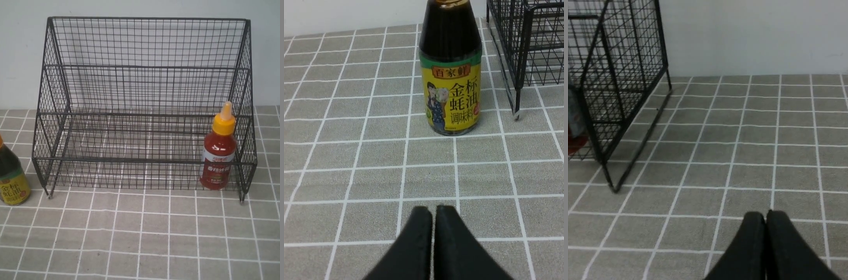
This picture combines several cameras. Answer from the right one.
<question>Which is closer to where the photo was taken from, the spot at column 665, row 228 or the spot at column 681, row 183?</question>
<answer>The spot at column 665, row 228</answer>
<question>Checking: how far is the spot at column 752, row 66 from my camera right now? Round it.</question>
<answer>58 centimeters</answer>
<question>Who's closer to the camera, the spot at column 834, row 58 or the spot at column 827, row 177?</question>
<answer>The spot at column 827, row 177</answer>
<question>the depth at the spot at column 649, row 117? Round it.</question>
<answer>49 centimeters</answer>
<question>Does the gap between the lens and the spot at column 644, row 46 exceed 30 centimeters?</question>
<answer>Yes</answer>
